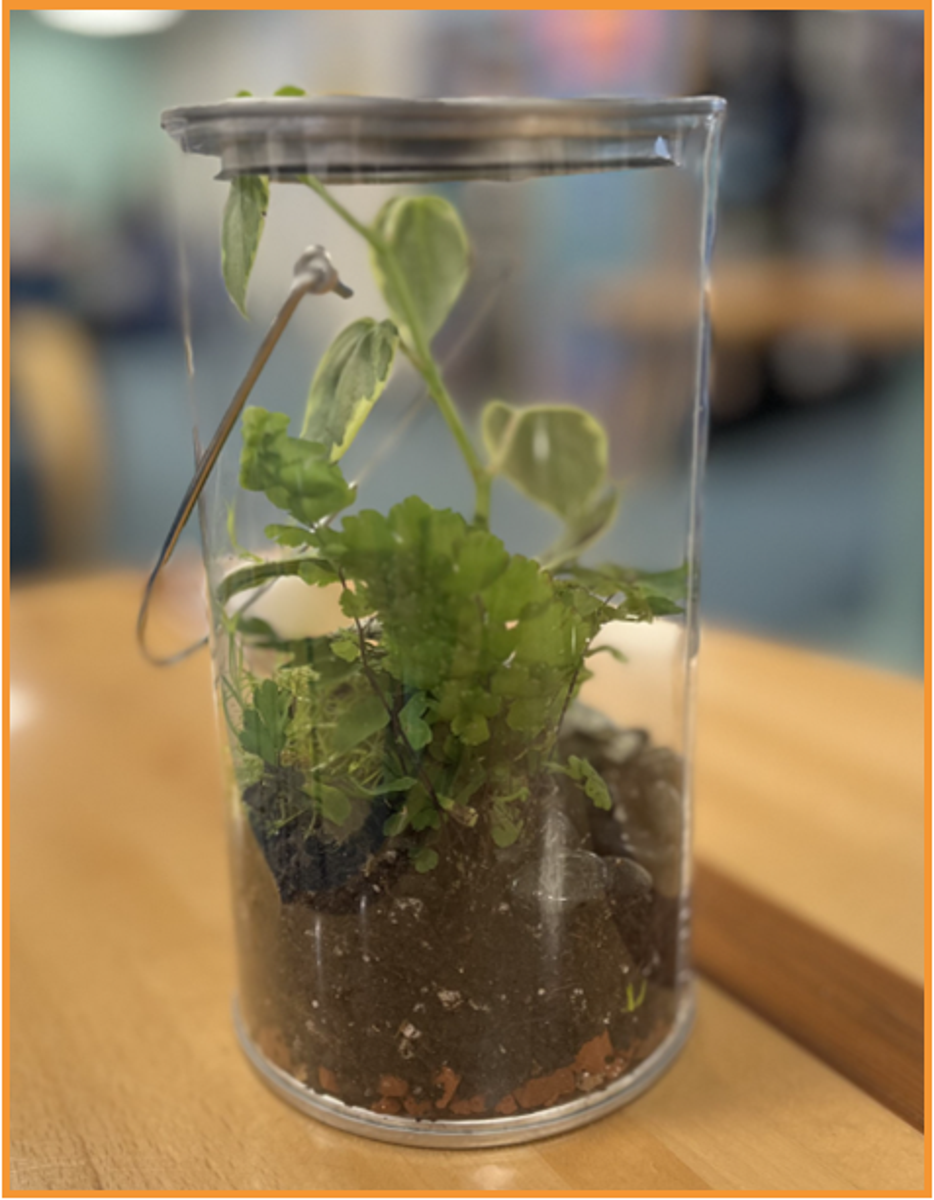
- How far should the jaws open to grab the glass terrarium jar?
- 92 millimeters
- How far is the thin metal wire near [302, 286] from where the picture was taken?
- 321 millimeters
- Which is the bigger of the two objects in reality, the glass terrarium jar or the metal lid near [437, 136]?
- The glass terrarium jar
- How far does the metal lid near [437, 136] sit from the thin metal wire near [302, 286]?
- 40 millimeters
